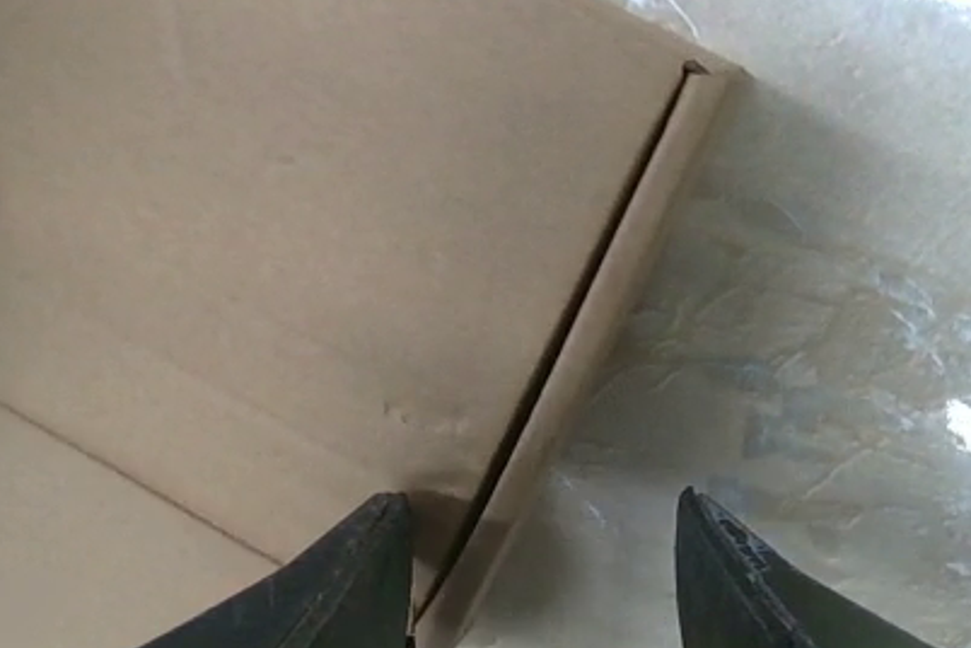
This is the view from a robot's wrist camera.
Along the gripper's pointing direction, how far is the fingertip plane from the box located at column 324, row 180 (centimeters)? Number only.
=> 2.8
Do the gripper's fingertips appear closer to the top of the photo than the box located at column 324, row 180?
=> no
